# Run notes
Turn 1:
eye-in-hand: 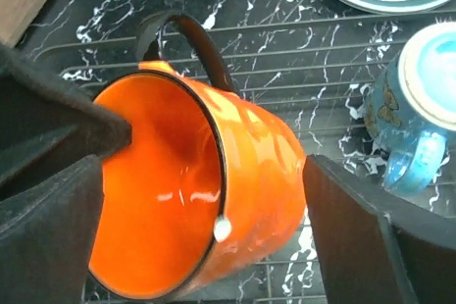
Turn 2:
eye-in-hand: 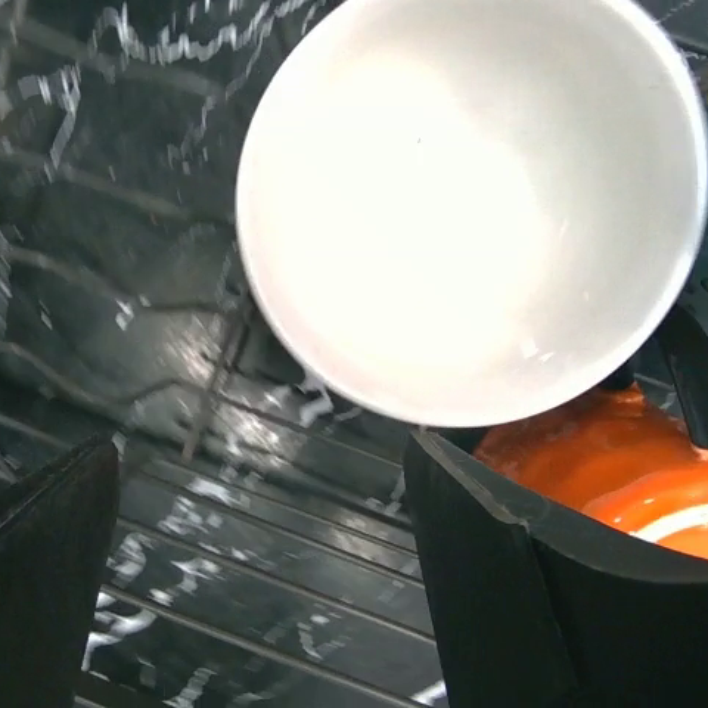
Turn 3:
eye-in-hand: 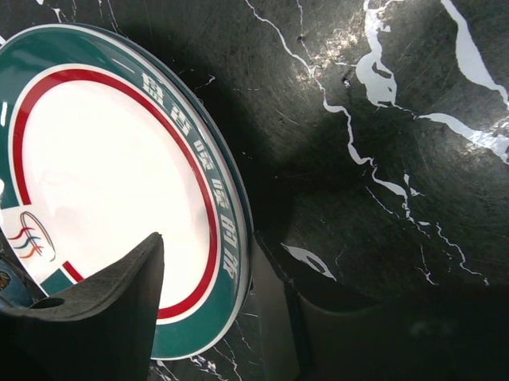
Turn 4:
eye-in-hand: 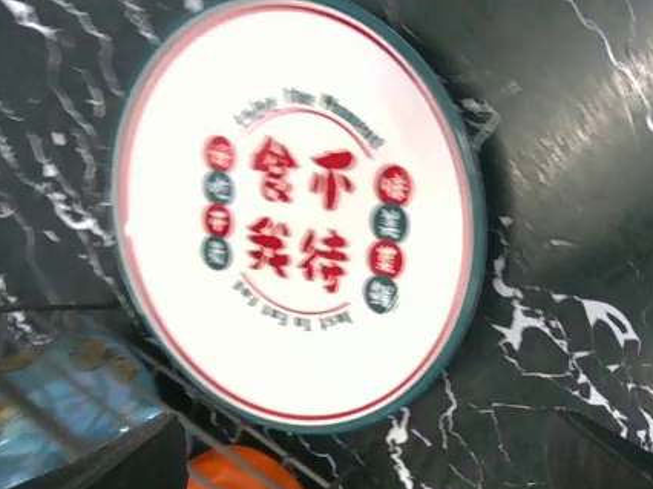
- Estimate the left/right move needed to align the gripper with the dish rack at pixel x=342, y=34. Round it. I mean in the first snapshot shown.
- 16 centimetres to the right
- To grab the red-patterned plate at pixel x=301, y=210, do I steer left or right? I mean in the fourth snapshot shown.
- Left
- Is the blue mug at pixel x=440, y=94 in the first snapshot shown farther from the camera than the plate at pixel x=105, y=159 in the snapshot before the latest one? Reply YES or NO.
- YES
